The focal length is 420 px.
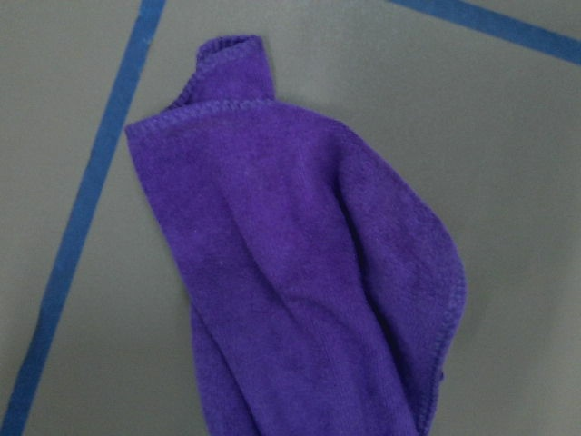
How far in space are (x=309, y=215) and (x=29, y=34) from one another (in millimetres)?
145

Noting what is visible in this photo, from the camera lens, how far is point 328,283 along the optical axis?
0.165 m

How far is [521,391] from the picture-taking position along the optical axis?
0.181 metres

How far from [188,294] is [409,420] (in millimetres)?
104

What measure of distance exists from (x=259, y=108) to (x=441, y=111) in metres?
0.078

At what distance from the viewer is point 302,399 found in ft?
0.558

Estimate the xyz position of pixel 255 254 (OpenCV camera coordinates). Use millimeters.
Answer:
(-14, 15, 167)

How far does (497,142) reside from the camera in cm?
18.0

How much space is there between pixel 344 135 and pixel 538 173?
88 millimetres

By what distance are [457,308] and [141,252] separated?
129 mm

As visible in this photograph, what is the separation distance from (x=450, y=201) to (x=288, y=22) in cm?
10.4

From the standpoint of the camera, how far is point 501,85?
180 millimetres

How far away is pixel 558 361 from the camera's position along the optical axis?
18.1 centimetres

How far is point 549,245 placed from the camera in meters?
0.181

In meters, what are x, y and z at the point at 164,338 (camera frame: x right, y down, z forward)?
(-0.055, 0.053, 0.182)

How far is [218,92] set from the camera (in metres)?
0.169

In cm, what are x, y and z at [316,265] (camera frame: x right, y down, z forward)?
(1.0, 1.9, 16.5)

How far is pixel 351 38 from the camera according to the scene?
0.591ft
